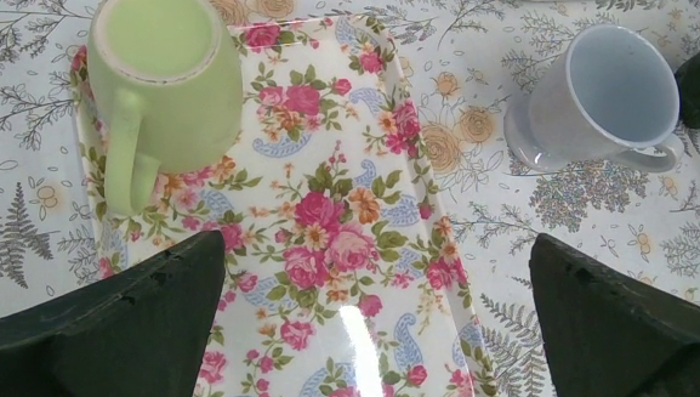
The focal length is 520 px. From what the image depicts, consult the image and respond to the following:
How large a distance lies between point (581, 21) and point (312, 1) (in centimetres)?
24.3

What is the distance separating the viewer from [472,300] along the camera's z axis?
362 millimetres

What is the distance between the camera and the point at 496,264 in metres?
0.37

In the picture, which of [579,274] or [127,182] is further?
[127,182]

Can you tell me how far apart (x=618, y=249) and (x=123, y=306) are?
39.5 cm

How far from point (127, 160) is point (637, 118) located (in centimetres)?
31.6

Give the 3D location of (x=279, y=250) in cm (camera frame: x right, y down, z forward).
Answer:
(-4.4, 3.3, 33.6)

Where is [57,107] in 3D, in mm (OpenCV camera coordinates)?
(-181, -57, 331)

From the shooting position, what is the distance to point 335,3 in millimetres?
394

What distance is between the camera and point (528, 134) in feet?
1.29

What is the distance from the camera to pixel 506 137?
1.308 feet

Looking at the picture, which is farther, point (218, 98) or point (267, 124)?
point (267, 124)

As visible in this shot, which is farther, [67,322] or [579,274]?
[579,274]

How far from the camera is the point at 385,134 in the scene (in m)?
0.37

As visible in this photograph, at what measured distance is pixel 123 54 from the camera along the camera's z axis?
24.0 cm

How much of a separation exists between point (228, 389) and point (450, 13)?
0.32 meters

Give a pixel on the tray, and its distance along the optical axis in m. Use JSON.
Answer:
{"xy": [350, 247], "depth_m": 0.347}

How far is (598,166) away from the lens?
415 millimetres
